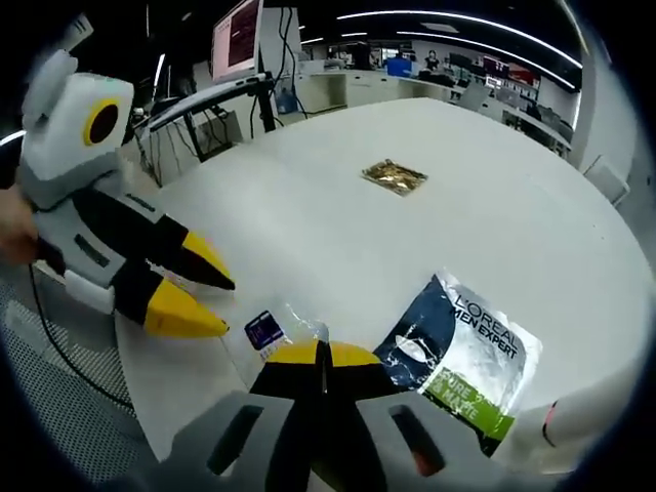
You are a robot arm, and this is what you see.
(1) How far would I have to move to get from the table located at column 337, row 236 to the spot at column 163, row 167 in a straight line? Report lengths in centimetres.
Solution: 185.0 centimetres
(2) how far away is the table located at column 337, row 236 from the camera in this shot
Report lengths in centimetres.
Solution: 18.8 centimetres
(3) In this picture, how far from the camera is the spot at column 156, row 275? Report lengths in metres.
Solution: 0.086 metres
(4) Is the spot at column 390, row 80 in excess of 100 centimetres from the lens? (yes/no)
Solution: yes
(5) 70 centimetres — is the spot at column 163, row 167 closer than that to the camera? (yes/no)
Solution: no
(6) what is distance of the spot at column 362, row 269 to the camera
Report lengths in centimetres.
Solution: 16.2 centimetres
